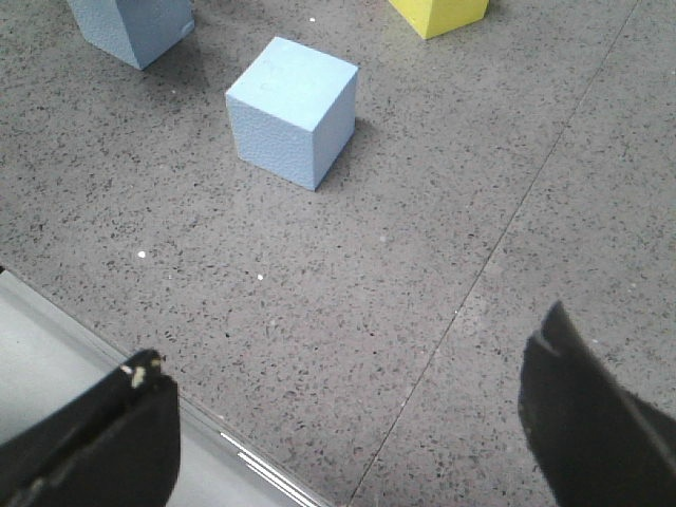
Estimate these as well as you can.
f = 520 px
What depth does the camera see point x=446, y=323 at? Tell me briefly.
In camera coordinates, point x=446, y=323 has a depth of 300 millimeters.
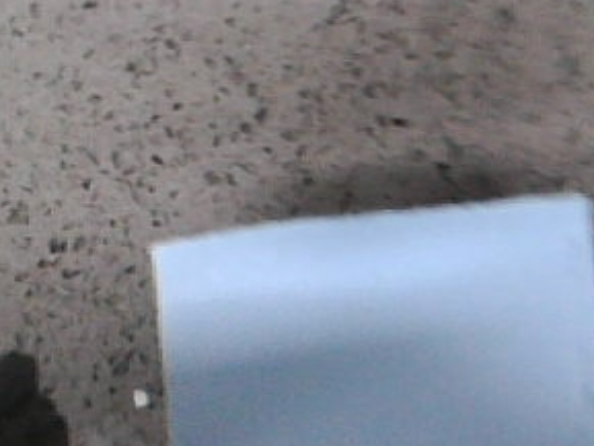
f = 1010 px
What depth does the camera see point x=46, y=301 at? Tell me briefly.
In camera coordinates, point x=46, y=301 has a depth of 202 millimeters.
